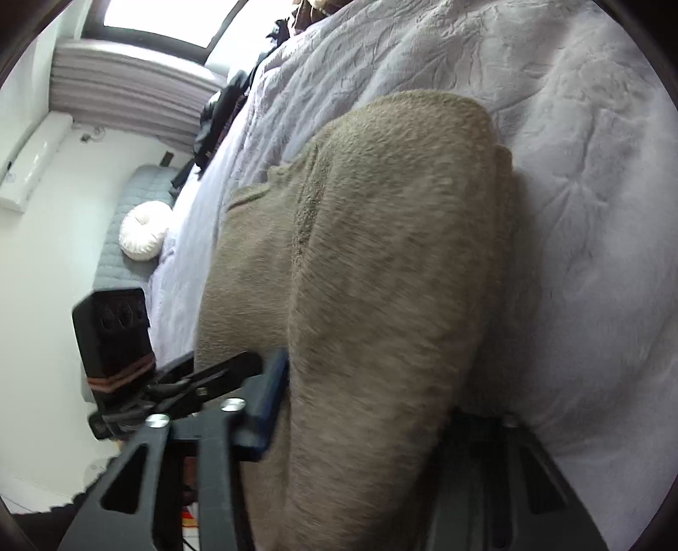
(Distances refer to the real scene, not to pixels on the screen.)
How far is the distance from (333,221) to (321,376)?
0.05m

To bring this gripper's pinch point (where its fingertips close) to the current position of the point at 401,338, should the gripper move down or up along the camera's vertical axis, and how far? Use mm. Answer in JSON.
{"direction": "up", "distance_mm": 23}

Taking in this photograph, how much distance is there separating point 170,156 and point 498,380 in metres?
2.57

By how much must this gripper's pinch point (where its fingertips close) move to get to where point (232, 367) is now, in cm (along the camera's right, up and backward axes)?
(-5.8, -0.8, -0.6)

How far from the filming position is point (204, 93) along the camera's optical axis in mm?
1295

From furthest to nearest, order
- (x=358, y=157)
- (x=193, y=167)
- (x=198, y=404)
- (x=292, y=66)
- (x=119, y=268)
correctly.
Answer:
(x=193, y=167) → (x=119, y=268) → (x=292, y=66) → (x=198, y=404) → (x=358, y=157)

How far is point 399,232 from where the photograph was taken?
2.82 inches

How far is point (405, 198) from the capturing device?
72mm

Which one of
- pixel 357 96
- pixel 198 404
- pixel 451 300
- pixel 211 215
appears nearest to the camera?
pixel 451 300

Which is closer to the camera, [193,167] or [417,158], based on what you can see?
[417,158]

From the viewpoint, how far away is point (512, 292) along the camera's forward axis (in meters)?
0.07

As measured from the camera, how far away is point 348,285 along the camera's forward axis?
8.0 centimetres

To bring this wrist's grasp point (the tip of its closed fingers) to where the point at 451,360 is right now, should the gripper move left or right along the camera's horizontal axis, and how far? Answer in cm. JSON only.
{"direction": "right", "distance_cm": 3.1}

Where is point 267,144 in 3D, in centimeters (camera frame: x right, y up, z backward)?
(-8.0, 17.7, -27.7)

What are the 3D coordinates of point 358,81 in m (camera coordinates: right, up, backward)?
(0.020, 0.163, -0.156)

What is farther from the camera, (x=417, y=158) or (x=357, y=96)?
(x=357, y=96)

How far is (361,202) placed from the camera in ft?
0.27

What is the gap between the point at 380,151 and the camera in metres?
0.08

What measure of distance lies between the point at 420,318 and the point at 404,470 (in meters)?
0.05

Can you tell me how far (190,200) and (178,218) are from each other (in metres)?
0.38

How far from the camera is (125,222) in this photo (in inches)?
45.67

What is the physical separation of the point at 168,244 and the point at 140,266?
30.4cm

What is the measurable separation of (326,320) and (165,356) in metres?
0.68

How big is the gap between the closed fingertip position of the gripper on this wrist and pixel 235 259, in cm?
10.4

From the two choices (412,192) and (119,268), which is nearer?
(412,192)

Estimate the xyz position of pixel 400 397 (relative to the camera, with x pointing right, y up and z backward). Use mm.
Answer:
(19, -30, -66)

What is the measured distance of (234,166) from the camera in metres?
0.44
